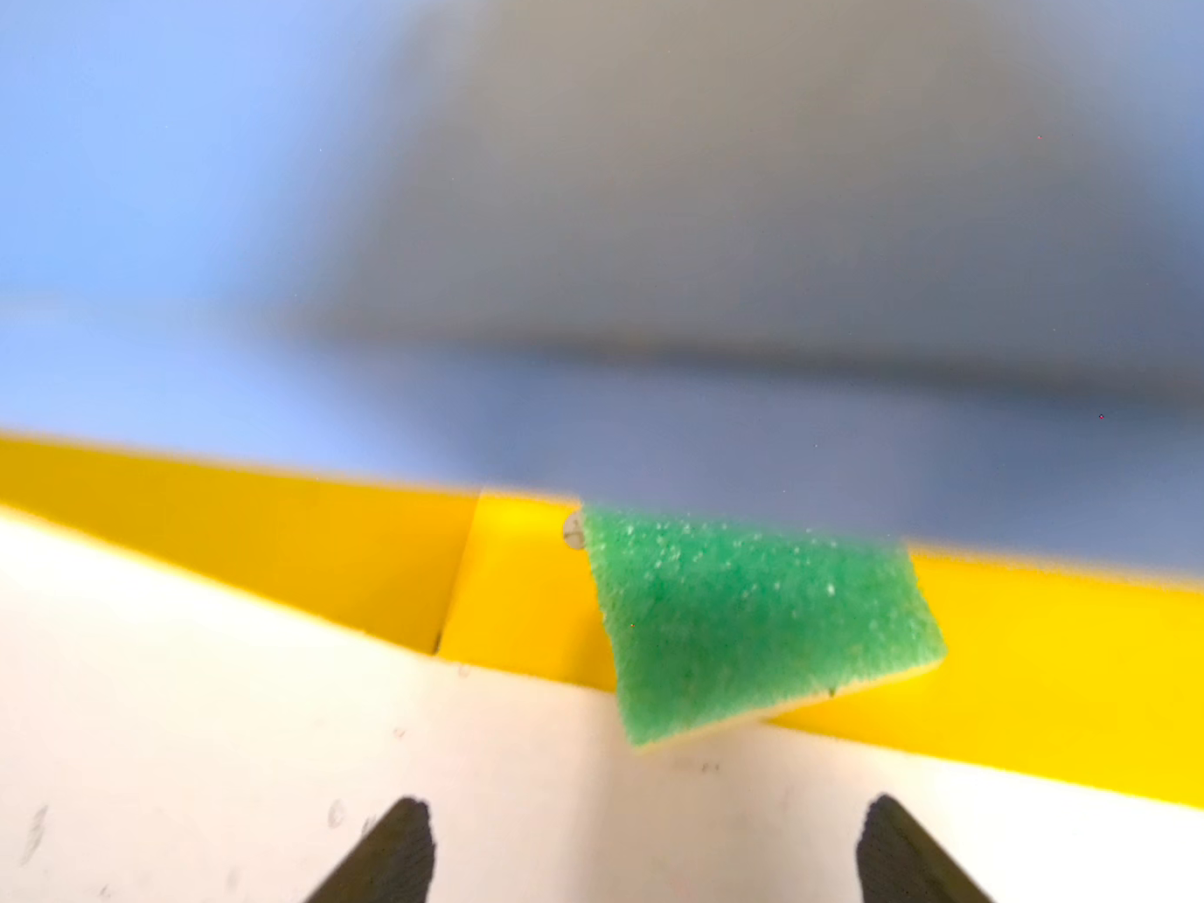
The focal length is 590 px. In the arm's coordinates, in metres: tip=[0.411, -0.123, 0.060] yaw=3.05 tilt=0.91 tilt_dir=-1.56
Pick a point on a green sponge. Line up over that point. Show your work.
Green sponge: at (749, 621)
Spot straight below the gripper: (666, 808)
Offset right in the image ≈ 0.021 m
Offset up in the image ≈ 0.035 m
Image right, in the arm's axes = (cos(yaw), sin(yaw)) = (cos(3.05), sin(3.05)) = (-0.996, 0.091)
Image up, in the arm's axes = (-sin(yaw), cos(yaw)) = (-0.091, -0.996)
Move = offset right × image right + offset up × image up = 0.021 × (-0.996, 0.091) + 0.035 × (-0.091, -0.996) = (-0.024, -0.033) m
Goal = tip + move = (0.411, -0.123) + (-0.024, -0.033) = (0.387, -0.156) m
Length of the move = √((-0.024)² + (-0.033)²) = 0.041 m
Lined up already (within 0.02 m)? 0.041 ≥ 0.02, so no
